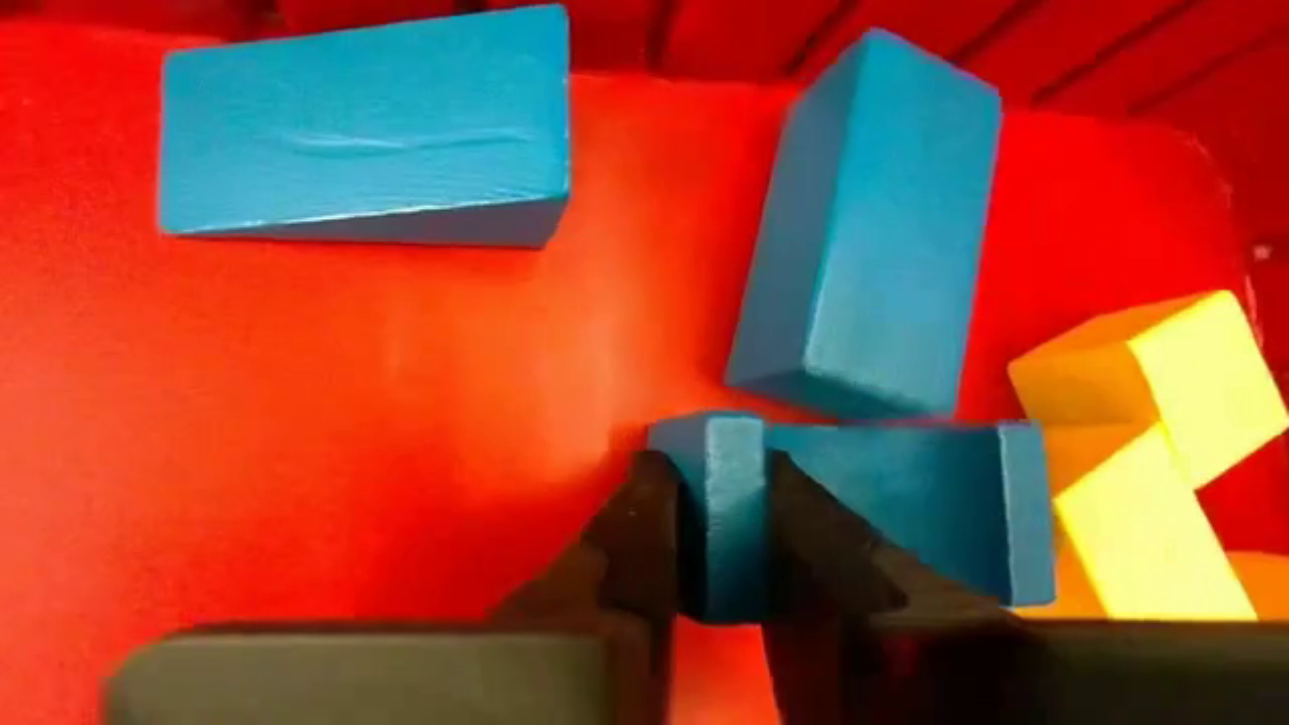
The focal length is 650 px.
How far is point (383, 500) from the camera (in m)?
0.11
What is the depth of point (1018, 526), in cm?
10.3
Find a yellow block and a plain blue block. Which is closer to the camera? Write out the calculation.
Yellow block: at (1161, 363), depth ≈ 12.0 cm
Plain blue block: at (373, 133), depth ≈ 9.9 cm
Compare the depths: 9.9 < 12.0
Closer to the camera: plain blue block
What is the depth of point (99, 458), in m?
0.10
